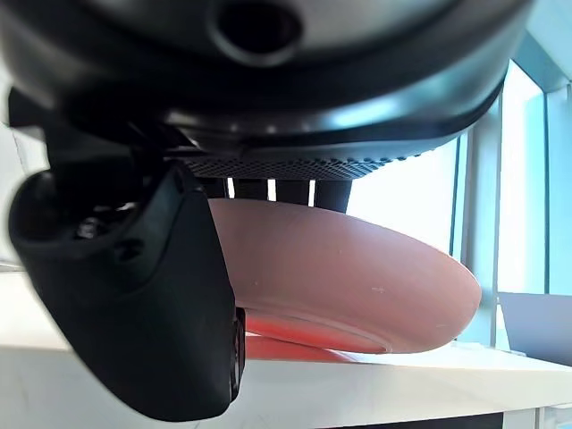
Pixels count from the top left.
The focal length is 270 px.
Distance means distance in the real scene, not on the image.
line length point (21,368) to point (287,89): 148 mm
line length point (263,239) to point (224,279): 22 mm
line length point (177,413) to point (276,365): 68 mm
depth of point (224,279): 78 mm
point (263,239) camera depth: 95 mm
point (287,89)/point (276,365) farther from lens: point (276,365)
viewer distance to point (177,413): 67 mm
